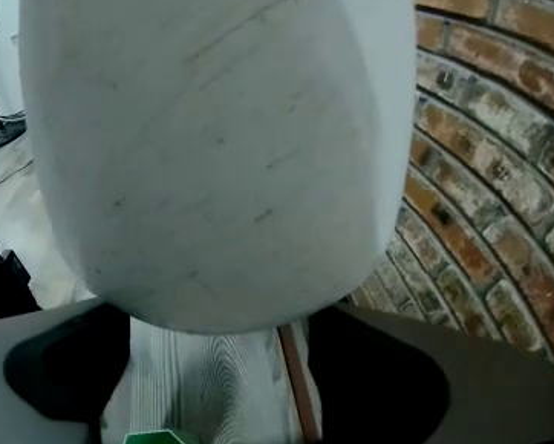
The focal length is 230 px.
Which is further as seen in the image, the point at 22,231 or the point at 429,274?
the point at 22,231

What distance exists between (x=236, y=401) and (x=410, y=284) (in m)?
0.357

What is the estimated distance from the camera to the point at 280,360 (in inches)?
11.13

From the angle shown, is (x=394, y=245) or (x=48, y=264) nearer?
(x=394, y=245)

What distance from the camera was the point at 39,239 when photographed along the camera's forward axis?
2.085 feet

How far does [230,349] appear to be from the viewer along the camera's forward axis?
28.0cm

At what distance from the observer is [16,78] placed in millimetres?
911

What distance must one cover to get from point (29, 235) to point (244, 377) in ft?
3.425

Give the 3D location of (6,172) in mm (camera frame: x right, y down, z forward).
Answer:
(-1642, -249, 809)

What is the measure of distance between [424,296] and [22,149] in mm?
2198

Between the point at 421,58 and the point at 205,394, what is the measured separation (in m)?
0.545

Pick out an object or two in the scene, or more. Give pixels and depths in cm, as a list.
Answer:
- pale wood-grain board (224,388): 24.9 cm

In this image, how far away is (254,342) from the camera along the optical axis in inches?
11.50

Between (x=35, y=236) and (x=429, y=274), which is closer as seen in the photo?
(x=429, y=274)

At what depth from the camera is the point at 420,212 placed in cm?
38.6

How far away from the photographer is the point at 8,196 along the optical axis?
2.326 ft

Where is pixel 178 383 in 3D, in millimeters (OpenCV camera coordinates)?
(-107, 200, 240)

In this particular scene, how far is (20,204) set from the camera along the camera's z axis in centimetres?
70.5
